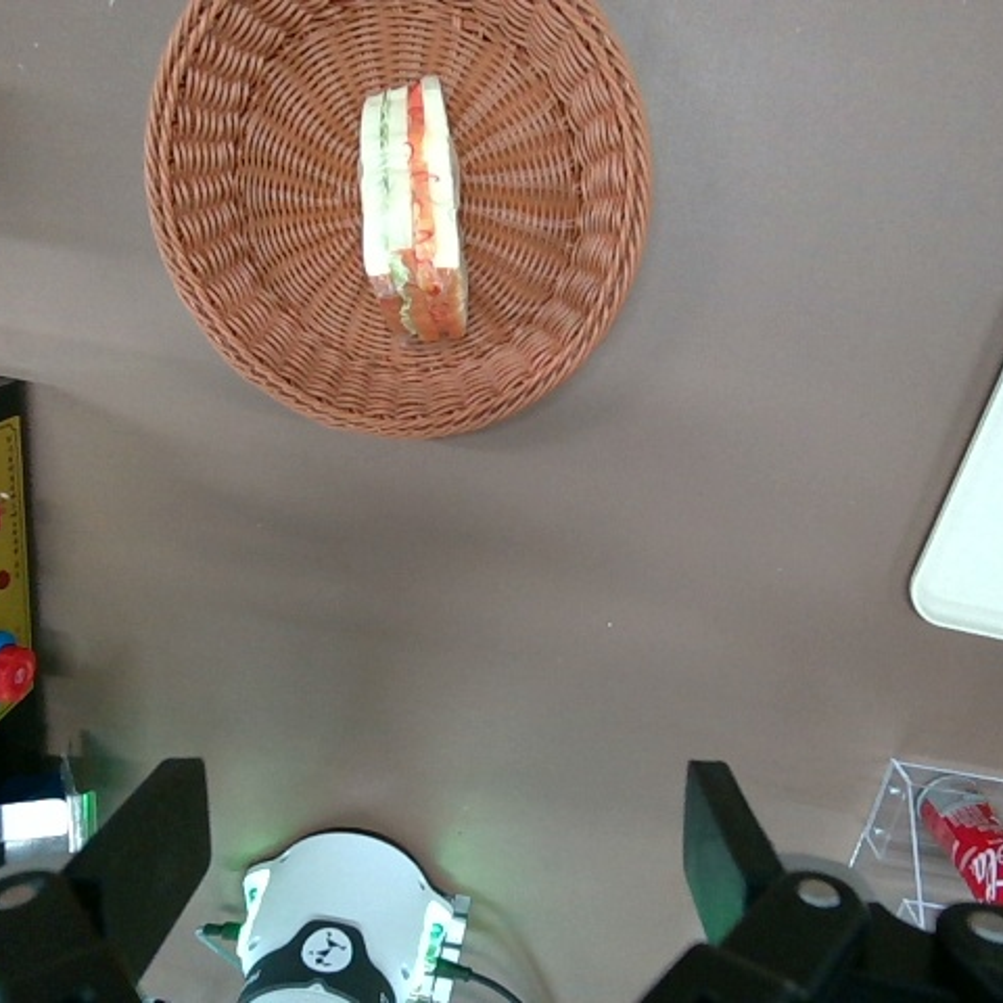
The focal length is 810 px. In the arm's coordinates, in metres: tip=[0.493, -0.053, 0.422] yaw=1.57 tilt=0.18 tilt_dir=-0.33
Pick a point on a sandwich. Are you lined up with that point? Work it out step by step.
Sandwich: at (410, 205)
Where the gripper would land: (523, 403)
Offset right in the picture ~ -0.056 m
Offset up in the picture ~ 0.116 m
Picture right, in the arm's axes = (cos(yaw), sin(yaw)) = (cos(1.57), sin(1.57)) = (0.001, 1.000)
Picture up, in the arm's axes = (-sin(yaw), cos(yaw)) = (-1.000, 0.001)
Move = offset right * picture right + offset up * picture up = -0.056 * (0.001, 1.000) + 0.116 * (-1.000, 0.001) = (-0.116, -0.056) m
New position = tip + move = (0.493, -0.053) + (-0.116, -0.056) = (0.377, -0.109) m
Length of the move = sqrt((-0.116)**2 + (-0.056)**2) = 0.129 m
Lined up (within 0.02 m)? 0.129 >= 0.02, so no
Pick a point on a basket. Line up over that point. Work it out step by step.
Basket: at (258, 314)
Where the gripper would land: (523, 403)
Offset right in the picture ~ -0.171 m
Offset up in the picture ~ 0.054 m
Picture right, in the arm's axes = (cos(yaw), sin(yaw)) = (cos(1.57), sin(1.57)) = (0.001, 1.000)
Picture up, in the arm's axes = (-sin(yaw), cos(yaw)) = (-1.000, 0.001)
Move = offset right * picture right + offset up * picture up = -0.171 * (0.001, 1.000) + 0.054 * (-1.000, 0.001) = (-0.054, -0.171) m
New position = tip + move = (0.493, -0.053) + (-0.054, -0.171) = (0.439, -0.224) m
Length of the move = sqrt((-0.054)**2 + (-0.171)**2) = 0.179 m
Lined up to begin with (within 0.02 m)? 0.179 >= 0.02, so no
